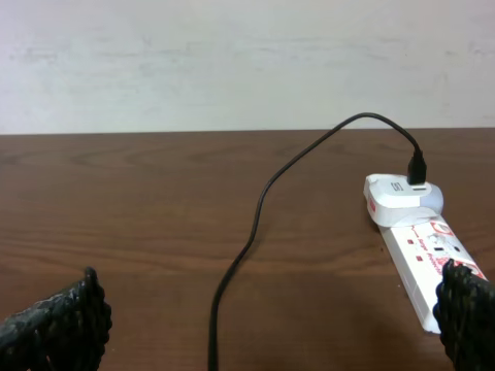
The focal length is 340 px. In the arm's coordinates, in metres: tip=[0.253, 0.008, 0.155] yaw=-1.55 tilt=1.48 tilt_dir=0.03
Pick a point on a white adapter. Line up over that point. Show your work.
White adapter: pixel (399, 194)
Going straight down, the gripper lands: below the image
Gap right in the image ≈ 0.126 m
Gap up in the image ≈ 0.216 m
Image right, in the arm's axes = (cos(yaw), sin(yaw)) = (cos(-1.55), sin(-1.55)) = (0.021, -1.000)
Image up, in the arm's axes = (-sin(yaw), cos(yaw)) = (1.000, 0.021)
Move = gap right * image right + gap up * image up = 0.126 * (0.021, -1.000) + 0.216 * (1.000, 0.021) = (0.219, -0.121) m
Goal = tip + move = (0.253, 0.008) + (0.219, -0.121) = (0.472, -0.113) m
Distance to move = sqrt(0.219^2 + (-0.121)^2) = 0.250 m
Lined up before the move (within 0.02 m)? 0.250 >= 0.02, so no
